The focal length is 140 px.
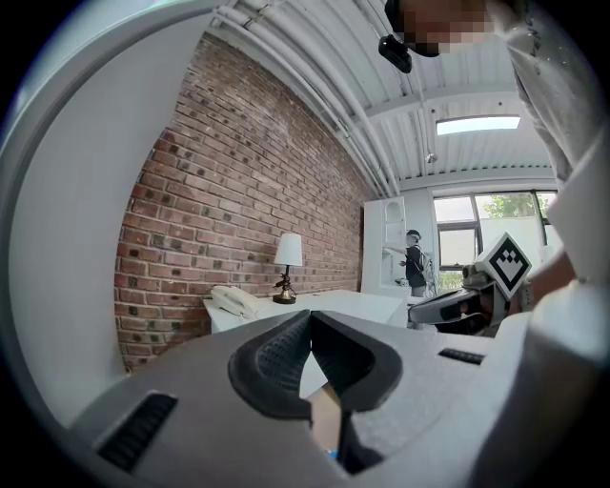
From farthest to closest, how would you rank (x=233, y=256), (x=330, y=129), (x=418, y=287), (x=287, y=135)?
(x=418, y=287) → (x=330, y=129) → (x=287, y=135) → (x=233, y=256)

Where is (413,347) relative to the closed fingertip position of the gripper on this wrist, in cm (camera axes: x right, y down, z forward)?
(3.9, -0.7, -6.4)

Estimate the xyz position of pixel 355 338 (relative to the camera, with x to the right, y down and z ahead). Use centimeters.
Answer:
(2.4, 4.8, 6.1)

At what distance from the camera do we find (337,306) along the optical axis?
0.772 metres

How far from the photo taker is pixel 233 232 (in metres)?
0.676

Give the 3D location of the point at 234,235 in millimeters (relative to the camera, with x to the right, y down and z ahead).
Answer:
(-364, -30, 680)

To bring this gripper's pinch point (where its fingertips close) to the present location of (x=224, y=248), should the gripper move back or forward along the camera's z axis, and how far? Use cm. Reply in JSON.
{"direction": "forward", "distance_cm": 52.8}

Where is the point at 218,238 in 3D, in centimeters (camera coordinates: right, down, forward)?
(-41.8, -1.5, 61.8)

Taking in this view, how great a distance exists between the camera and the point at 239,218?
699mm

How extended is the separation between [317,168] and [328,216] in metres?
0.459

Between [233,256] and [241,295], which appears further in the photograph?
[233,256]

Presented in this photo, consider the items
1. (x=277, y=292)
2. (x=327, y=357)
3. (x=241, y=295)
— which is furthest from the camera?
(x=277, y=292)

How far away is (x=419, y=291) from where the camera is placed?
1612mm

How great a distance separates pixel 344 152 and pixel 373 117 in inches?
22.44

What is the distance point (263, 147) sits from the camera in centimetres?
79.8

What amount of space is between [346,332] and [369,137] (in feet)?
7.670

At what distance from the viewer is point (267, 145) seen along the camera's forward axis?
2.687 feet

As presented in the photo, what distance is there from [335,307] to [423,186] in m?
3.072

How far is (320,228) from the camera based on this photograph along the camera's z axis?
122.3 cm

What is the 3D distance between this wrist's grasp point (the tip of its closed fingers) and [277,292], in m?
0.822

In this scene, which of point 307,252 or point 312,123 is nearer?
point 307,252

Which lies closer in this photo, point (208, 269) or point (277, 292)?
point (208, 269)

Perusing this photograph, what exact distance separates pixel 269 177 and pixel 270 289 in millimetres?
685

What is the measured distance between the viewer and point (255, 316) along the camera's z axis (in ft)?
1.498

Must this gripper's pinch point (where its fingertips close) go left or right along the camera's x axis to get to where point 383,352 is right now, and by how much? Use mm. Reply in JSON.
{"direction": "right", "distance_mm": 24}

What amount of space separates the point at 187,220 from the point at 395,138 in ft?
8.645

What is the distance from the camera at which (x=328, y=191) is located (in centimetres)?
134.1
